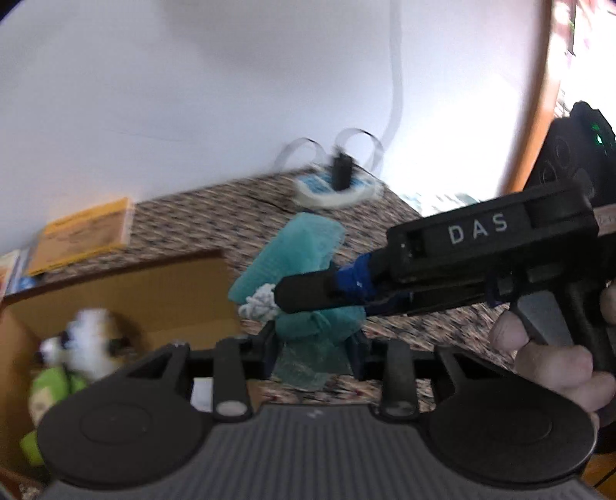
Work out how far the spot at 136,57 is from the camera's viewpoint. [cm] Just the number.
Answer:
37.1
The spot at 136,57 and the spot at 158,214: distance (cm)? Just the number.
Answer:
33.5
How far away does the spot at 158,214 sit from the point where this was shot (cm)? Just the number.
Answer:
52.1
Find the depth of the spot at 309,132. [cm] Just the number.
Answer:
65.7
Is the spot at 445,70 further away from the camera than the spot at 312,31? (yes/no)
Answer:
Yes.
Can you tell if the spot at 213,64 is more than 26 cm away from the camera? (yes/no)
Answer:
Yes.
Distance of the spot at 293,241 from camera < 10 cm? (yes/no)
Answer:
No.
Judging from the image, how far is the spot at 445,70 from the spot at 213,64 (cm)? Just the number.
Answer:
67.1
